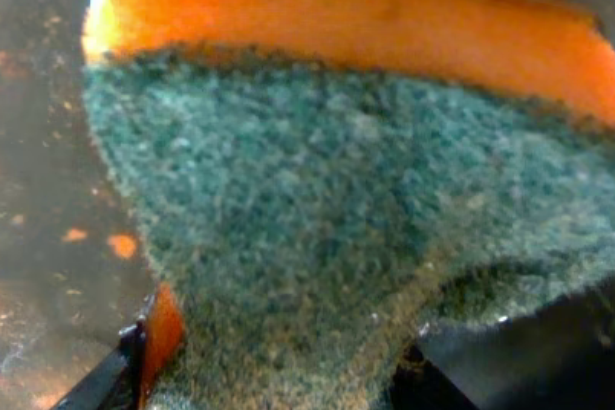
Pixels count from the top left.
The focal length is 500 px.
Compared with the jaws, the orange-and-green scouring sponge is off to the right.
